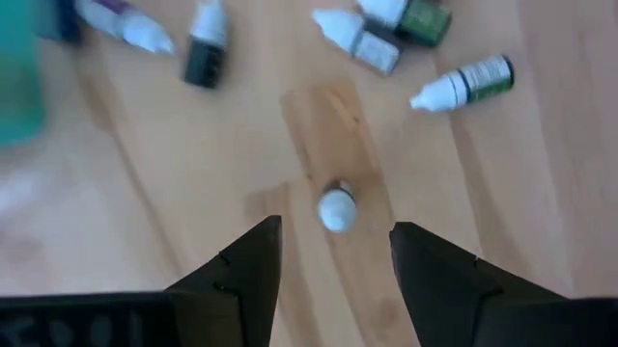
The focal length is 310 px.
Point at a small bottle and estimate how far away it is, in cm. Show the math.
Pixel: (484, 78)
Endpoints: (456, 70), (468, 104)
Size in the image = sqrt((468 - 456)**2 + (104 - 70)**2) = 36 px
Actual size ~ 1.8 cm
Depth = focal length * actual size / size in the image = 310 * 1.8 / 36 = 15.5 cm
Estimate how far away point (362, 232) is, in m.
0.188
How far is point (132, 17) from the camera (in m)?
0.157
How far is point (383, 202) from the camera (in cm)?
18.4
